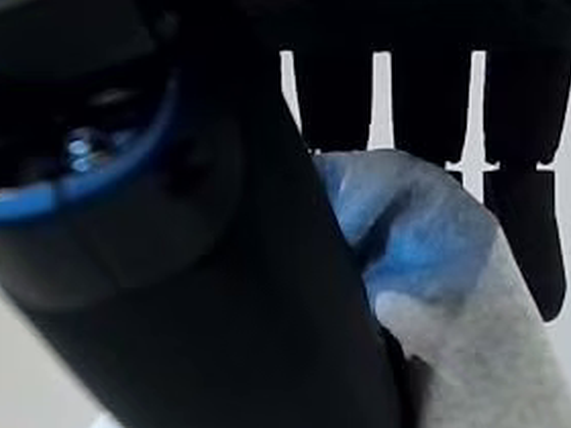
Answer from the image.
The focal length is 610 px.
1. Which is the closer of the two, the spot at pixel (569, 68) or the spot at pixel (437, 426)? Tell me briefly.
The spot at pixel (437, 426).
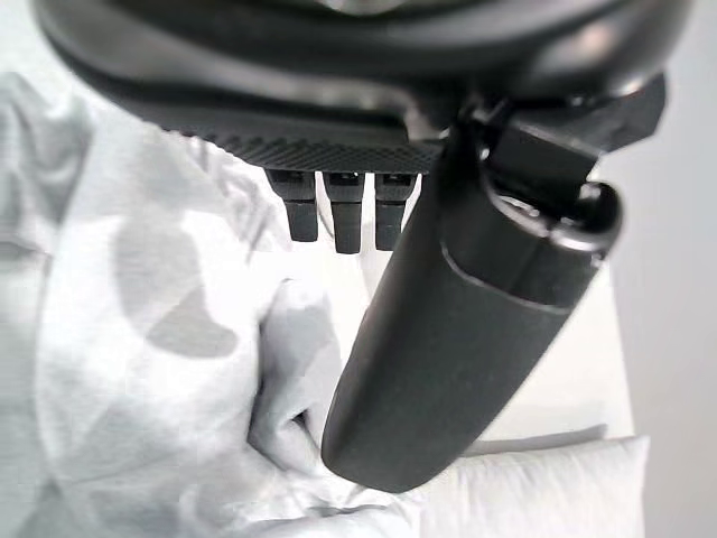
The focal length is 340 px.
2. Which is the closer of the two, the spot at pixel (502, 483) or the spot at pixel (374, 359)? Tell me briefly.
The spot at pixel (374, 359).
